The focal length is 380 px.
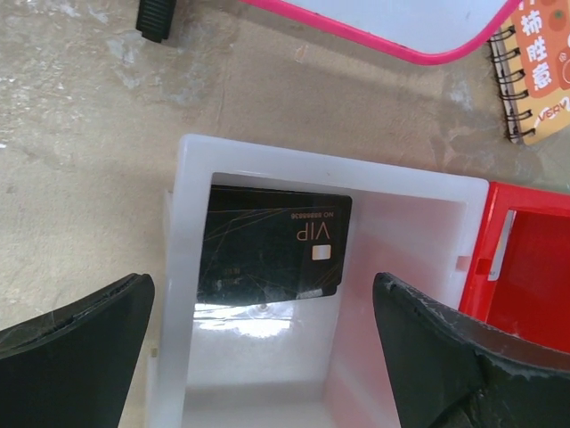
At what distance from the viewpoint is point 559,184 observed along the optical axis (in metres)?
0.27

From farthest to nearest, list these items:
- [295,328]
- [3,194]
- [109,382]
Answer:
[295,328] > [3,194] > [109,382]

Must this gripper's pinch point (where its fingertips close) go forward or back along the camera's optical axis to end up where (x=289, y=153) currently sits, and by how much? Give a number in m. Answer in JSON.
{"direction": "back", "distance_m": 0.025}

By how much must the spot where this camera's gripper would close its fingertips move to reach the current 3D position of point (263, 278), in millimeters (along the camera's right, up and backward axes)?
(-3, -9, -63)

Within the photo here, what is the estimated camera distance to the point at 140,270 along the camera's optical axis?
193 mm

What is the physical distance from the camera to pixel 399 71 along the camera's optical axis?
21.5 centimetres

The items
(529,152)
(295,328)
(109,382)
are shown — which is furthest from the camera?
(529,152)

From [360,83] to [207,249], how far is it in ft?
0.40

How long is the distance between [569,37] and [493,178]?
0.304 ft

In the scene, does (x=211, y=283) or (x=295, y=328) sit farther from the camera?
(x=295, y=328)

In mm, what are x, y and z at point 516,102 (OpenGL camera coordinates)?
(140, 67, -233)

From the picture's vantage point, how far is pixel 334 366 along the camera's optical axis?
23.5 cm

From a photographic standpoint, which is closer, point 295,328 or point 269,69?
point 269,69

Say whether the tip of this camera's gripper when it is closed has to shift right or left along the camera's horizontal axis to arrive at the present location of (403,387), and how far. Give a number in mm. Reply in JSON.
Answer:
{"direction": "right", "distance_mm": 45}

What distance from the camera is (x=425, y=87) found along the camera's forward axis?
8.74 inches

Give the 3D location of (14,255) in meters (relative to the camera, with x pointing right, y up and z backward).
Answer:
(-0.125, -0.019, -0.173)

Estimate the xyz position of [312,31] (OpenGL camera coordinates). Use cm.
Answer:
(1.4, 9.2, -19.4)

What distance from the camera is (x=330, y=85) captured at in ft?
0.67

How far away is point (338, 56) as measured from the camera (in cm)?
20.2

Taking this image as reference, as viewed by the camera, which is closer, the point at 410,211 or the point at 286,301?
the point at 410,211

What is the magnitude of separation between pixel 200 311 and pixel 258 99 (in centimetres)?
11.6

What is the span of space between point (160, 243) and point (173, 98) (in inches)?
2.81

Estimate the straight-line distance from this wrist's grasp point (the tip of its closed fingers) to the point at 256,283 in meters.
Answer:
0.06

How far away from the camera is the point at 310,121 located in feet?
0.67

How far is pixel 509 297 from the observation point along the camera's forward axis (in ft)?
0.84

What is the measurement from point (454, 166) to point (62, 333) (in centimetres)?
22.8

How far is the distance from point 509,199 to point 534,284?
12.3 cm
